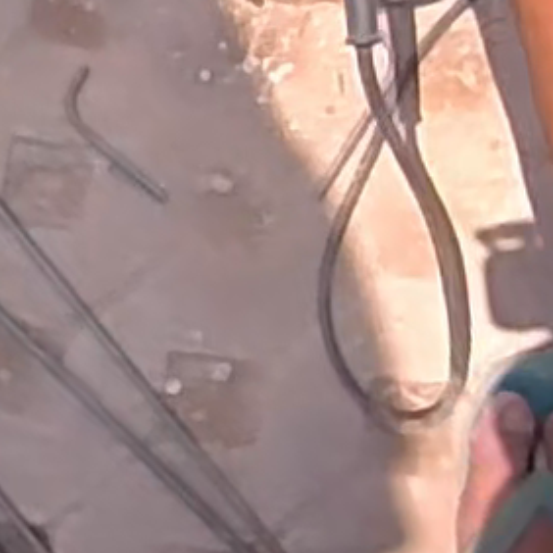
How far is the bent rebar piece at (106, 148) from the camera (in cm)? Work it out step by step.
Endpoints: (74, 72), (159, 205)
Physical size ≈ 9.1 cm
Apparent size = sqrt((159 - 74)^2 + (205 - 72)^2) = 158 px
Focal length ≈ 1280 px
Distance from the camera = focal length * physical size / apparent size = 1280 * 9.1 / 158 = 73.7 cm
